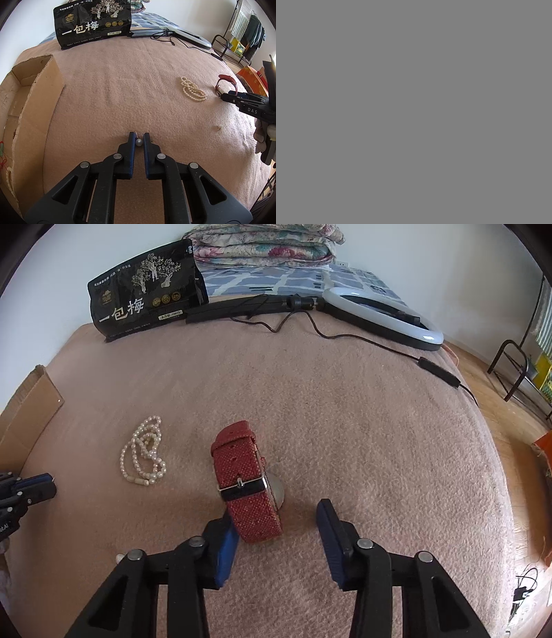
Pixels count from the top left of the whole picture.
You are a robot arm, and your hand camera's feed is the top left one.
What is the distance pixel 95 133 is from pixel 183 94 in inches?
5.95

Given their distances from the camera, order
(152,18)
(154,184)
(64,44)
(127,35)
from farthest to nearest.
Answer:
(152,18), (127,35), (64,44), (154,184)

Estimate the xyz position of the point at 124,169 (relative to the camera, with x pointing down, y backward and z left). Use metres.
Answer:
(0.042, -0.065, 0.010)

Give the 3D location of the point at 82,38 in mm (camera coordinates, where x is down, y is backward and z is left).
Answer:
(-207, -230, 164)

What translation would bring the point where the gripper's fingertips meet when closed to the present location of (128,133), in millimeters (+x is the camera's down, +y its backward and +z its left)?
(-5, 6, 11)

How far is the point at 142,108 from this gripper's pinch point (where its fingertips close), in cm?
3.9

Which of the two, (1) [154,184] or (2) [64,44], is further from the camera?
(2) [64,44]

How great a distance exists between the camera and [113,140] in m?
0.118

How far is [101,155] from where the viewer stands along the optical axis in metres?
0.106

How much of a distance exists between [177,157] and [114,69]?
179 millimetres

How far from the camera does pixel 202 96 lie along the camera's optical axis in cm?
17.4

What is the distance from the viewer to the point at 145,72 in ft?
0.622

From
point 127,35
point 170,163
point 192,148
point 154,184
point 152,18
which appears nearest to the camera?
point 170,163

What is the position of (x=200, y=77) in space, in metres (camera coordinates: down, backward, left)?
(-0.073, -0.212, -0.147)

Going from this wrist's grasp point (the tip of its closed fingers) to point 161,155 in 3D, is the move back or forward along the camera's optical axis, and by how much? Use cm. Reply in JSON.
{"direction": "back", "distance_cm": 5.4}

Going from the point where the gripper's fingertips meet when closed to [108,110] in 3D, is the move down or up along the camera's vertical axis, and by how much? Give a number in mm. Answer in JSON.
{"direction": "up", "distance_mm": 33}

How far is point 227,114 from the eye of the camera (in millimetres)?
165

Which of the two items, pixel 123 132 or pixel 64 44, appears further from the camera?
pixel 64 44

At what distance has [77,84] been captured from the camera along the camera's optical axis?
157 millimetres

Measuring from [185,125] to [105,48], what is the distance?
0.252m

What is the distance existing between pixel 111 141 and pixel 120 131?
0.66 inches

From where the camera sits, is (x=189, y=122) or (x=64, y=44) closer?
(x=189, y=122)

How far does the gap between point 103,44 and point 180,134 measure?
28.2 centimetres

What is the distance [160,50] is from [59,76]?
245 mm

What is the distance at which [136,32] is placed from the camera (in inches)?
10.61

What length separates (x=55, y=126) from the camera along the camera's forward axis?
114 mm

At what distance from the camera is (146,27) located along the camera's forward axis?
16.91 inches
